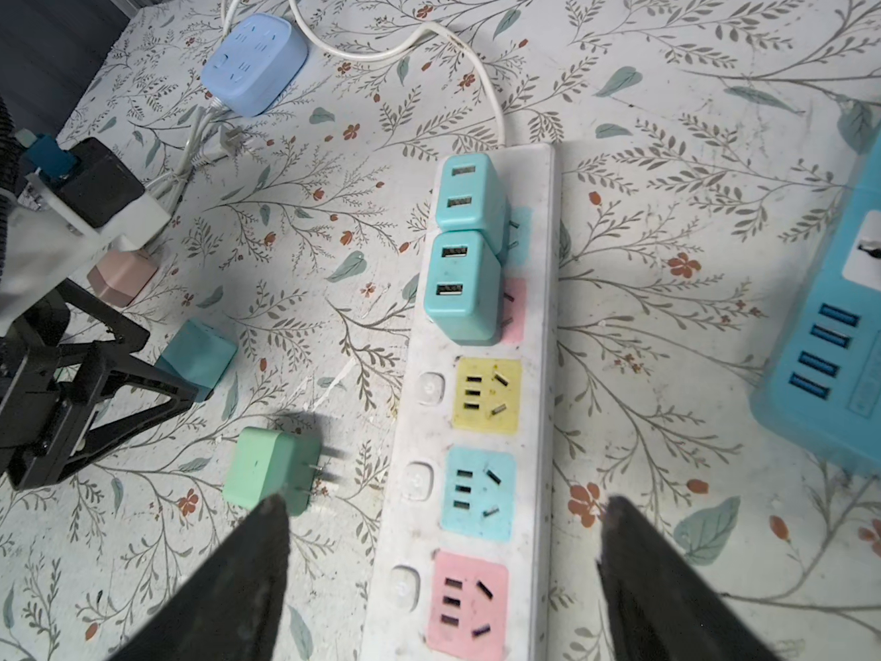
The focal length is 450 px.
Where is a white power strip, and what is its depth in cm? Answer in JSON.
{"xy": [417, 429], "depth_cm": 23.0}
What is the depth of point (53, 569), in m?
0.319
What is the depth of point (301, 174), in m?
0.391
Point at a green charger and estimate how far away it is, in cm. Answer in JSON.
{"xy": [270, 470], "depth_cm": 25.5}
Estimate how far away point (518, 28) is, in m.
0.363
